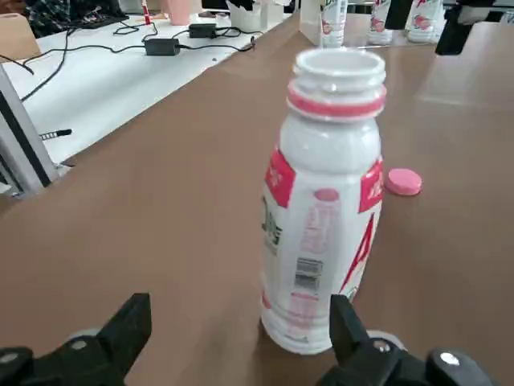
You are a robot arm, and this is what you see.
**Edge to edge, how wide is the bottle (cm)? Number only.**
6.1

**Could you estimate how far the bottle is from the camera (cm)? Number only.**
14.4

